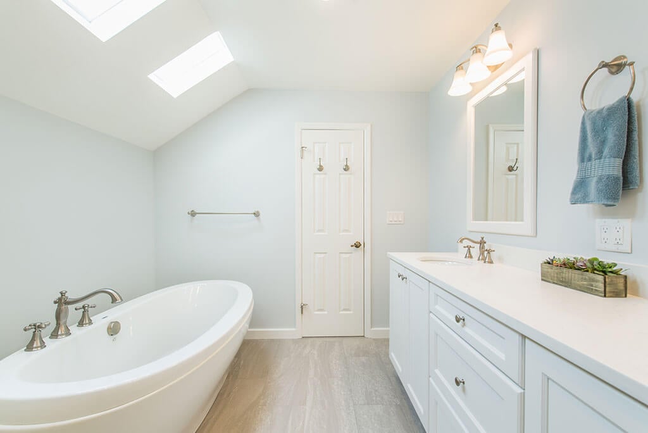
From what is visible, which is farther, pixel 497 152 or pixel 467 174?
pixel 467 174

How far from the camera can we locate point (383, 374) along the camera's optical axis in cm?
177

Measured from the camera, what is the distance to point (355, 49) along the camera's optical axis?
1.75 metres

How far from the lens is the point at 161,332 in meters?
1.74

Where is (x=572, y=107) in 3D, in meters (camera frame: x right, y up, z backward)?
(1.05, 0.46, -1.01)

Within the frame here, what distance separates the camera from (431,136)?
2.27m

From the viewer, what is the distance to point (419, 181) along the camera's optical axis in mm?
2326

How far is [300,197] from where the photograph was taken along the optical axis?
2.28 metres

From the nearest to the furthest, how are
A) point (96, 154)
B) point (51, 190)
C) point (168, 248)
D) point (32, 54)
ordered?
point (32, 54) → point (51, 190) → point (96, 154) → point (168, 248)

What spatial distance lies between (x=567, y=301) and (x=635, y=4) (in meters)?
1.03

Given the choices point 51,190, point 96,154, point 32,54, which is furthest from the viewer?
point 96,154

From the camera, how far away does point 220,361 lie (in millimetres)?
1233

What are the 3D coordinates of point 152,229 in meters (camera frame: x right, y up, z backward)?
(-1.59, -0.12, -2.21)

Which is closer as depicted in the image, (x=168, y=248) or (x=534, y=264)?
(x=534, y=264)

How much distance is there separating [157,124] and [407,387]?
2.62 meters

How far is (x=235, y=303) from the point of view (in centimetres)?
164

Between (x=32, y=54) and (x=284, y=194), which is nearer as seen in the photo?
(x=32, y=54)

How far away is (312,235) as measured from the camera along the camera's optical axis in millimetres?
2309

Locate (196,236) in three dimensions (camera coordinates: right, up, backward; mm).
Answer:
(-1206, -189, -2260)

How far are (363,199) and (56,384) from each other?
2.11m

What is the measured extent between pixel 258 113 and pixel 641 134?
234cm

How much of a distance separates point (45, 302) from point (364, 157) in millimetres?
2389

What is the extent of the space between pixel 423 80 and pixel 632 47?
148 cm
